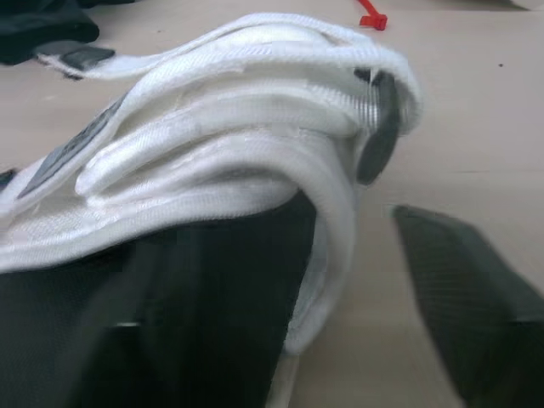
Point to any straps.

(254, 127)

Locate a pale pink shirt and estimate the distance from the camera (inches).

There isn't a pale pink shirt in this view.

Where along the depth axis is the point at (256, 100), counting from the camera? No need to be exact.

About 3 inches.

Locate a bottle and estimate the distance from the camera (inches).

No bottle in view, so I can't say.

